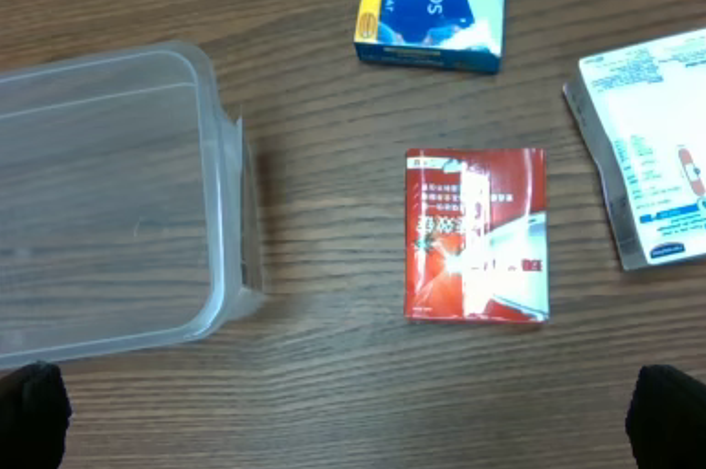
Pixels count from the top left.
Q1. Poking the red box at pixel <474, 233> so it moves away from the image's vertical centre line: left or right side?
A1. Left

Q2. Suppose another picture is butted against this photo's left edge. Is the red box at pixel <474, 233> nearer that shared border than the opposite edge?
A2. No

